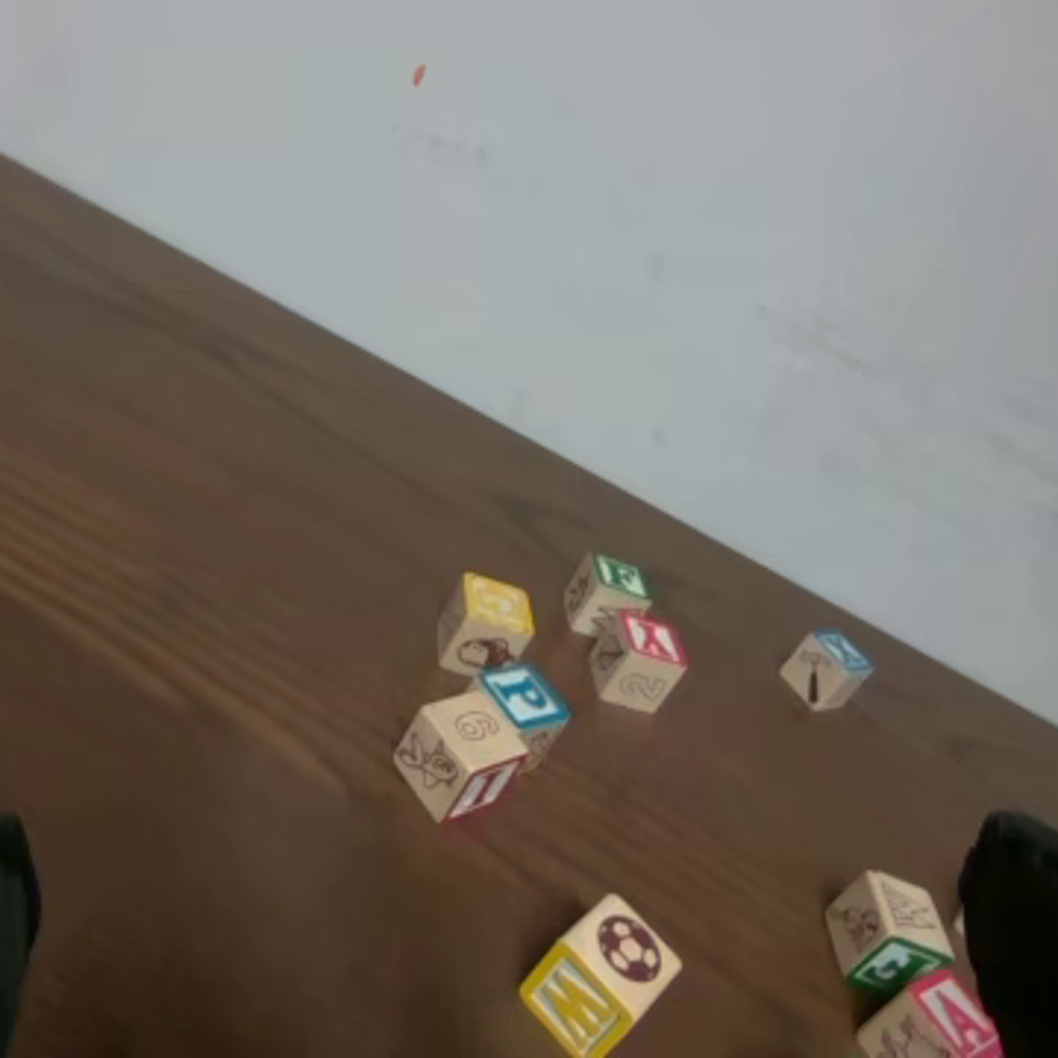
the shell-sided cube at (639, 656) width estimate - 0.043 meters
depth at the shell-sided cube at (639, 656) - 0.416 meters
